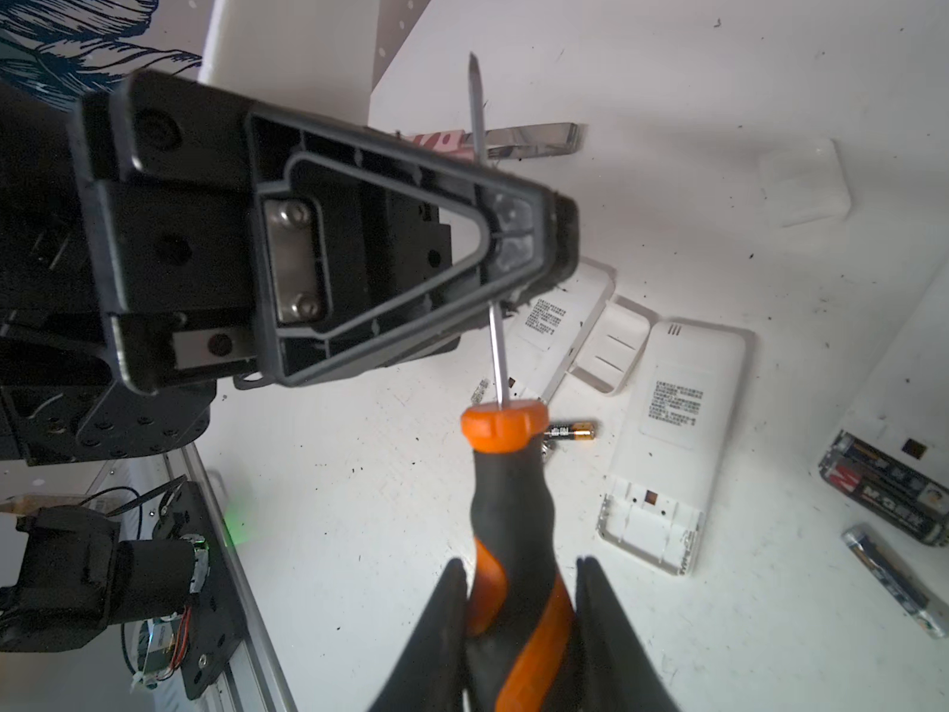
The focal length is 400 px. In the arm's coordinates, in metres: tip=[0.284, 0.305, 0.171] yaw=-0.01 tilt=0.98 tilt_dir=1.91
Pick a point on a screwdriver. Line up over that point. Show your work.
Screwdriver: pixel (519, 609)
Spot straight below the gripper: (519, 578)
Offset right in the image ≈ 0.010 m
Offset up in the image ≈ -0.004 m
Image right, in the arm's axes = (cos(yaw), sin(yaw)) = (cos(-0.01), sin(-0.01)) = (1.000, -0.010)
Image up, in the arm's axes = (-sin(yaw), cos(yaw)) = (0.010, 1.000)
Move = offset right × image right + offset up × image up = 0.010 × (1.000, -0.010) + (-0.004) × (0.010, 1.000) = (0.010, -0.004) m
Goal = tip + move = (0.284, 0.305) + (0.010, -0.004) = (0.294, 0.301) m
Distance to move = √(0.010² + (-0.004)²) = 0.011 m
Lined up before the move (within 0.02 m)? 0.011 < 0.02, so yes
